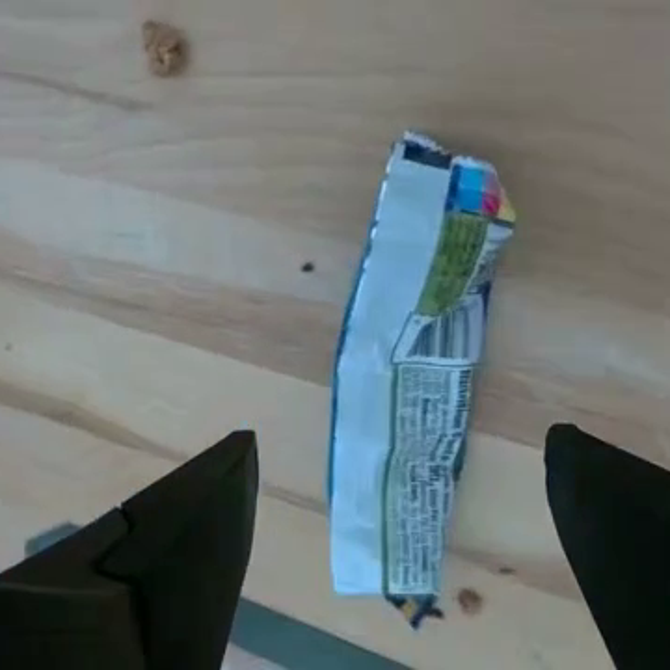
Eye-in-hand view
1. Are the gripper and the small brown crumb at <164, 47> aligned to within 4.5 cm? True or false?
false
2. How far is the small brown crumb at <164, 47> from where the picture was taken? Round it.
around 17 cm
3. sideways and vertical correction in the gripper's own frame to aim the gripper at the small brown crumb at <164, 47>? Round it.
left 6 cm and up 8 cm
